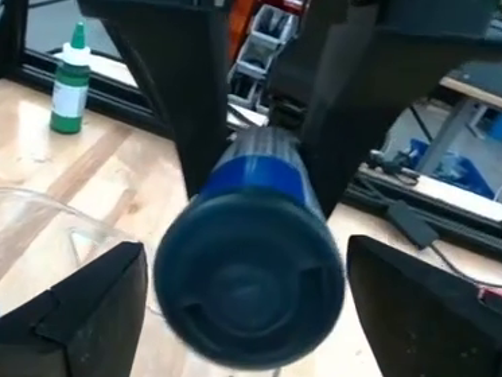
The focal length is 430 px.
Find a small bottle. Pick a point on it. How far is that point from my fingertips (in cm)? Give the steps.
Where the fingertips would meet: pixel (249, 251), depth ≈ 10.9 cm
Small bottle: pixel (74, 58), depth ≈ 44.7 cm
Forward = object depth - fingertip depth = 44.7 - 10.9 = 33.8 cm
Right of the fingertips ≈ -14.9 cm
Down from the fingertips ≈ -14.2 cm
Straight-line distance = sqrt(forward^2 + right^2 + down^2) = sqrt(33.8^2 + (-14.9)^2 + (-14.2)^2) = 39.6 cm
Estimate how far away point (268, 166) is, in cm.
9.3
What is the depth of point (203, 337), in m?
0.082
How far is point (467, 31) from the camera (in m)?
0.089
